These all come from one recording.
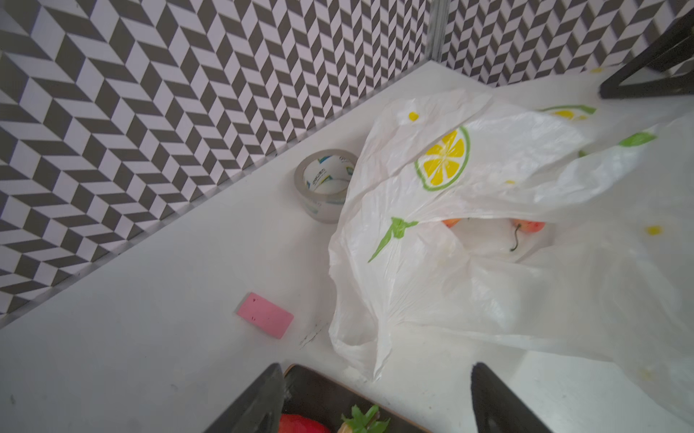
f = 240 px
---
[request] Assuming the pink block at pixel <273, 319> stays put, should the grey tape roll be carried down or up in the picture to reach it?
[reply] down
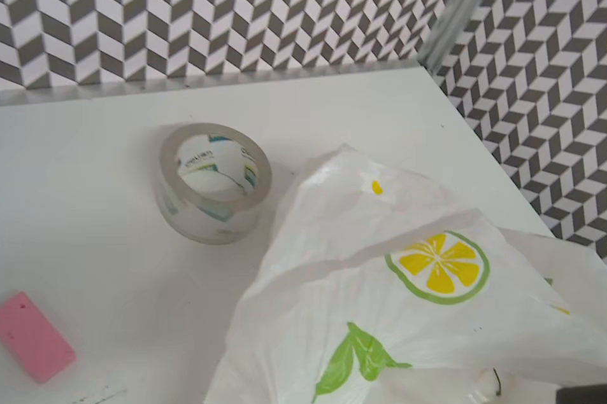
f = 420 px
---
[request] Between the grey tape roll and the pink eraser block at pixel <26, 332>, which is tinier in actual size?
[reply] the pink eraser block
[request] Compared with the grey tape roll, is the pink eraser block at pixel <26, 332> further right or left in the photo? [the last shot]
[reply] left
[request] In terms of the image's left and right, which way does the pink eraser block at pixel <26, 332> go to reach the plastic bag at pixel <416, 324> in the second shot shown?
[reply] right
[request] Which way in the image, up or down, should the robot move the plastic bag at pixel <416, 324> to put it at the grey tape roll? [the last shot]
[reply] up
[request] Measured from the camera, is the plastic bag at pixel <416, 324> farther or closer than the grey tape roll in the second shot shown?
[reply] closer
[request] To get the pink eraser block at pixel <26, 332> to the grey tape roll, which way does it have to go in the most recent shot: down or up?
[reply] up
